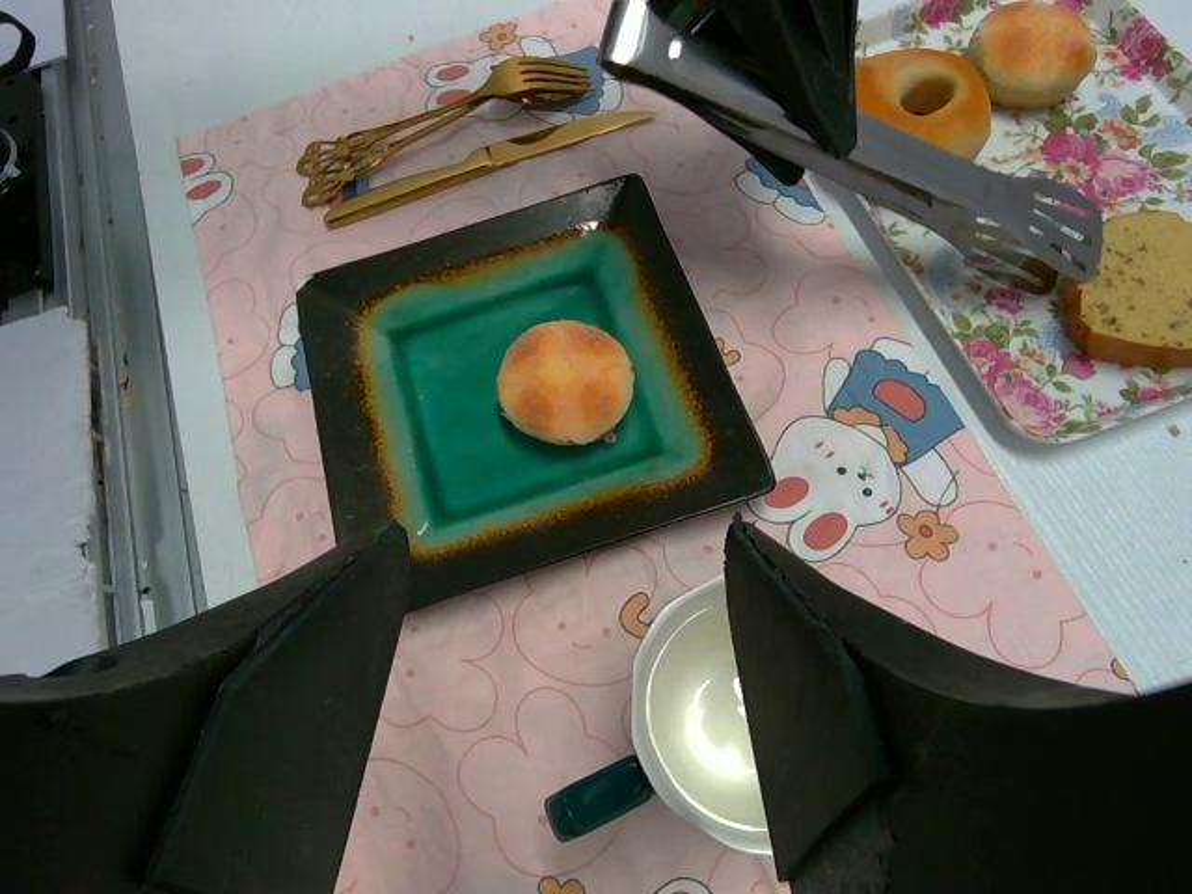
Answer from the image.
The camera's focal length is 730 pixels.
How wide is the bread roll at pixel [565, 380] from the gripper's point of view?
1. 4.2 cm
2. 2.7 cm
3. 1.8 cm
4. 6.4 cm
4. 6.4 cm
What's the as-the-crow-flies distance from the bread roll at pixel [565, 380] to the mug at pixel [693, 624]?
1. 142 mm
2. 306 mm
1. 142 mm
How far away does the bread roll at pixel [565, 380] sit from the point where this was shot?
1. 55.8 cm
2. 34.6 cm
2. 34.6 cm
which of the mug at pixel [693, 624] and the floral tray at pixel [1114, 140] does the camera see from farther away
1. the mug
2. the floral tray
2. the floral tray
